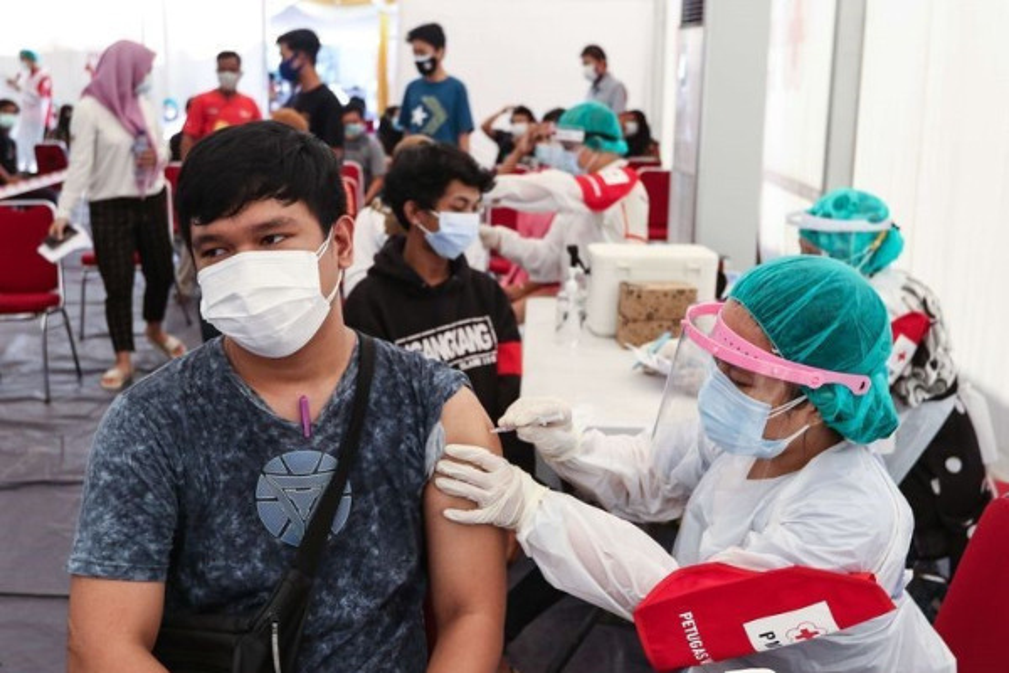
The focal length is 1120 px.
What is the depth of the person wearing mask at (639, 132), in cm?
774.6
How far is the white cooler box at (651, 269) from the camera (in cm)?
312.5
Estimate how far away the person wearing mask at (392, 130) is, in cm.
819.1
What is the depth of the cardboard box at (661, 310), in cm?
303.9
